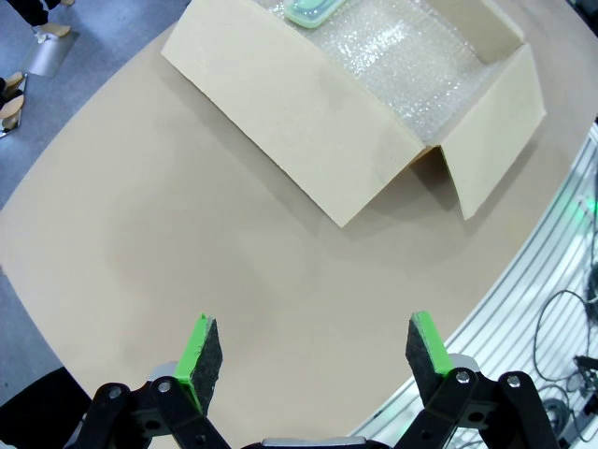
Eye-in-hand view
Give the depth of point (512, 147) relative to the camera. Somewhere near 14.6 inches.
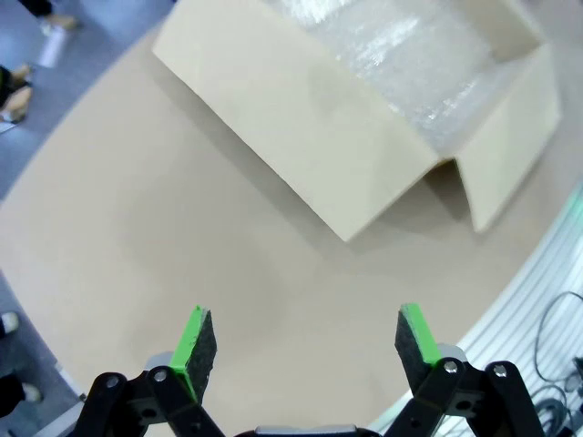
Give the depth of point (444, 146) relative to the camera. Somewhere near 12.4 inches.
